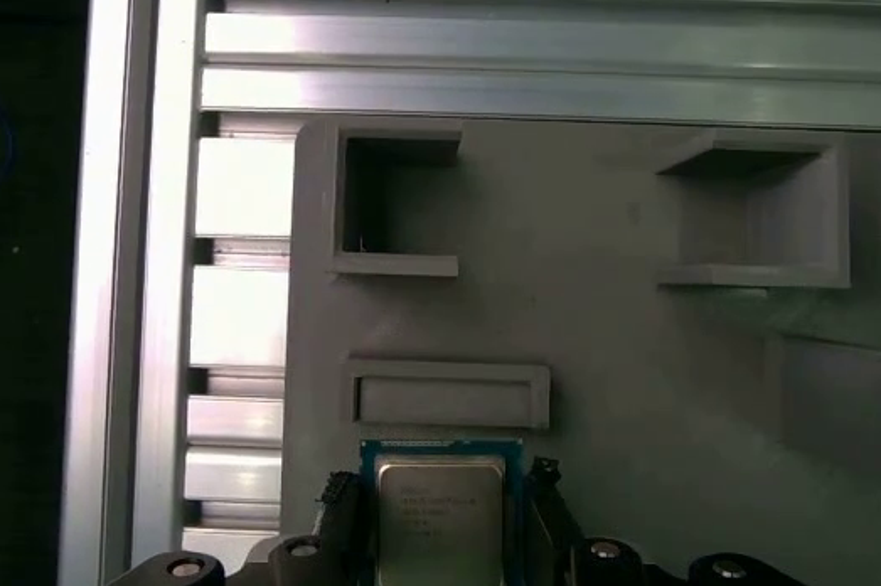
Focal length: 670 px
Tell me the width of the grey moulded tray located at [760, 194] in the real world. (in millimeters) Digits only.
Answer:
46
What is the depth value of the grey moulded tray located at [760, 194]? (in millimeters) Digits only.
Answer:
187
